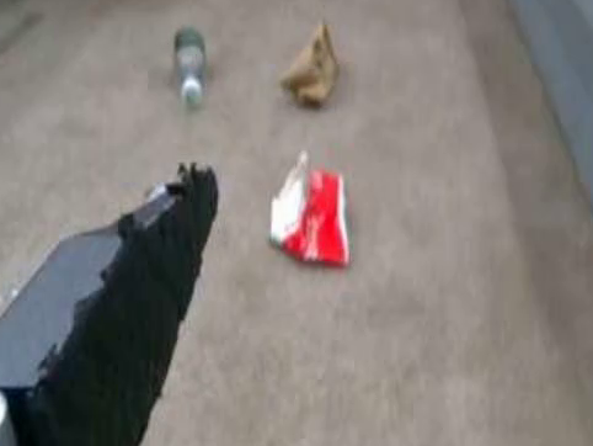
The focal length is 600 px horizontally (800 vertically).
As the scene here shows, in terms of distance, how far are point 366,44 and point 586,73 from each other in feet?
1.815

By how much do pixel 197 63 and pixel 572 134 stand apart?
670 mm

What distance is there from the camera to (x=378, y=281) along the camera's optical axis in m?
0.747

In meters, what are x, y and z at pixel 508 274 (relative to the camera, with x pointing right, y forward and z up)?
(0.268, 0.730, -0.050)

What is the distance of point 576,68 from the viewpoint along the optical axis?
33.30 inches

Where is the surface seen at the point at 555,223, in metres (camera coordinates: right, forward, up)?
(0.358, 0.786, -0.002)

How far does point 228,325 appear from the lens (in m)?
0.721

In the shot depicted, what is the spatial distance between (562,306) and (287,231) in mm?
355

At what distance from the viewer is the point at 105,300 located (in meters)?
0.082

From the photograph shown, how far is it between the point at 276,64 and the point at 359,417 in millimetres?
740

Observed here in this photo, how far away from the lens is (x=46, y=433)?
0.072 metres

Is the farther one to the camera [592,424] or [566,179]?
[566,179]

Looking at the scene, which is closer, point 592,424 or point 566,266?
point 592,424

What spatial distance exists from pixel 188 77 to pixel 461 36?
576 mm

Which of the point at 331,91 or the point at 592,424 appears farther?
the point at 331,91

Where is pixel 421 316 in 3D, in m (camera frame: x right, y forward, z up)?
(0.148, 0.697, -0.082)

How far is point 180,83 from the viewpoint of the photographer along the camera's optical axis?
1.127m

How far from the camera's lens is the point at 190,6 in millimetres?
1490

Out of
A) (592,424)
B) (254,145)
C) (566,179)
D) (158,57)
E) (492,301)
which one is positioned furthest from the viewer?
(158,57)

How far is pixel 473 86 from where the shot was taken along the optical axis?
1.102m

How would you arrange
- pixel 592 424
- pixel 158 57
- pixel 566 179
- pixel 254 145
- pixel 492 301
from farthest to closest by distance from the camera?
1. pixel 158 57
2. pixel 254 145
3. pixel 566 179
4. pixel 492 301
5. pixel 592 424

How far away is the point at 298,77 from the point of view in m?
1.054
